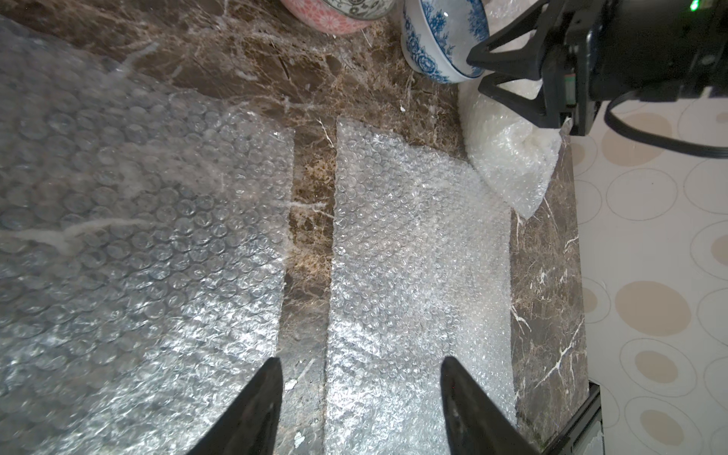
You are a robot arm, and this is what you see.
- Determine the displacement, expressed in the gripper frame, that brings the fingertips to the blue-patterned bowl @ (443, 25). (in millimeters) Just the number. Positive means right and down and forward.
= (96, -150, 297)
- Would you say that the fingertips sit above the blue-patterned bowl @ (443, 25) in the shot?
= no
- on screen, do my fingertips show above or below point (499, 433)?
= above
